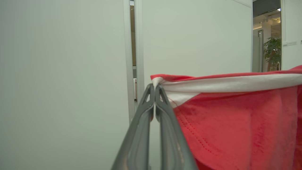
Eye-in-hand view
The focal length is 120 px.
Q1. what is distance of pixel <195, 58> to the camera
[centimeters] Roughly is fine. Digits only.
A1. 68

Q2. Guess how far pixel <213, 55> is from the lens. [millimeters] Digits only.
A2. 732

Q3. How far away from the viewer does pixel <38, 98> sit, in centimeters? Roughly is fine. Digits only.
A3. 43

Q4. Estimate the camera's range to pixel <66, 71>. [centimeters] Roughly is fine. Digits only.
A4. 46

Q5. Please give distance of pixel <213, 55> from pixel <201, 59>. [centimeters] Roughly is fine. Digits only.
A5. 11

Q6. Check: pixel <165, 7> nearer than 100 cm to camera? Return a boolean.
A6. true

